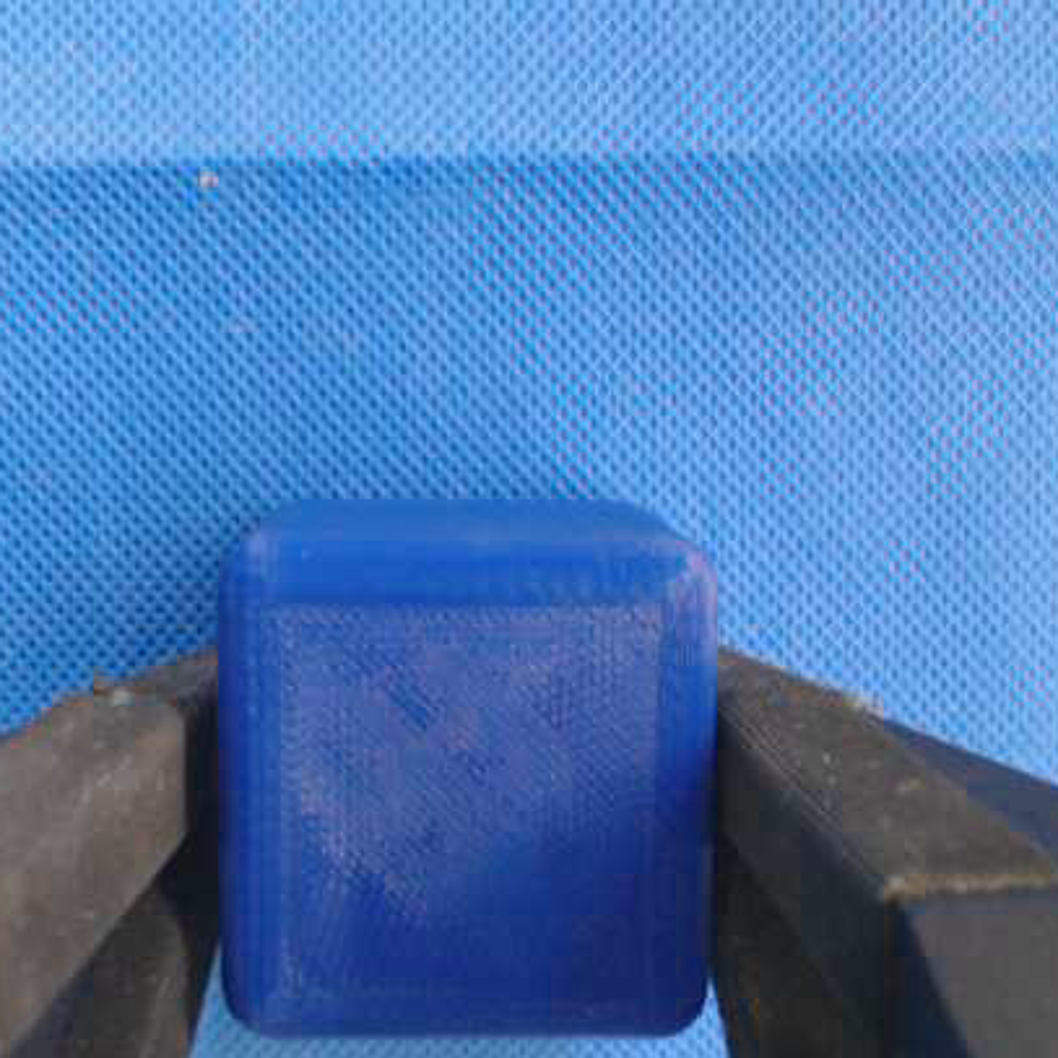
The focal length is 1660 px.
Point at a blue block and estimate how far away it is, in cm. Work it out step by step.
Pixel: (471, 687)
Opposite edges: (222, 768), (710, 768)
Apparent size = 710 - 222 = 488 px
Actual size ≈ 3.8 cm
Distance from the camera = focal length × actual size / apparent size = 1660 × 3.8 / 488 = 12.9 cm
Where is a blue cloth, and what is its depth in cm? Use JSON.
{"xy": [903, 297], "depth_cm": 16.7}
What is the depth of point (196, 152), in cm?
16.2
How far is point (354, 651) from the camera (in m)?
0.126
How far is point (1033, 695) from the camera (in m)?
0.174
